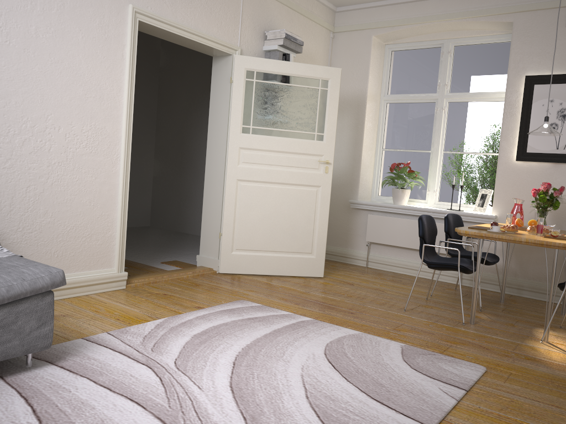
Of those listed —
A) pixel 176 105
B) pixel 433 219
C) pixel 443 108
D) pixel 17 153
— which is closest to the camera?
pixel 17 153

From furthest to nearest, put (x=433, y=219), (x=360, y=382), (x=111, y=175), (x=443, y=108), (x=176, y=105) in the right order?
1. (x=176, y=105)
2. (x=443, y=108)
3. (x=433, y=219)
4. (x=111, y=175)
5. (x=360, y=382)

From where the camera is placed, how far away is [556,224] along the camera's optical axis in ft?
16.0

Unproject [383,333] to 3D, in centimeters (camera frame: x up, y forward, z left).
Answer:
(-85, 342, -56)

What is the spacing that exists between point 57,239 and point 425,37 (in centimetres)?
464

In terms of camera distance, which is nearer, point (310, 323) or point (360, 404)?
point (360, 404)

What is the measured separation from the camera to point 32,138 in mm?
3328

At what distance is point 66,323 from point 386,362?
2003 mm

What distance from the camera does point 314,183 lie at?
5.02m

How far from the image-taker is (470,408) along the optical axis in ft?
7.76

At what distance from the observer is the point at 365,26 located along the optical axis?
19.6 feet

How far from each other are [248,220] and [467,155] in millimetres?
2717

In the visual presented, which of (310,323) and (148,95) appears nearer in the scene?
(310,323)

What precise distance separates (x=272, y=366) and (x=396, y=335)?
111 centimetres

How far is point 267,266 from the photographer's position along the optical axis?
16.4ft

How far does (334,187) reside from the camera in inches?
248

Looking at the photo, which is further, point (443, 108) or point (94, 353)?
point (443, 108)

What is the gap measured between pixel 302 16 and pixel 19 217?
382 cm

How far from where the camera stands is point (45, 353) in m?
2.58

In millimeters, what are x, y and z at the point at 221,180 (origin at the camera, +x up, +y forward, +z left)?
(324, 4914, 815)

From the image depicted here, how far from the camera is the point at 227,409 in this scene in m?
2.13

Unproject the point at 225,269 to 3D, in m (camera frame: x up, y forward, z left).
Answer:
(-0.57, 4.92, 0.77)

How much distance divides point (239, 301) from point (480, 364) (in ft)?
6.10
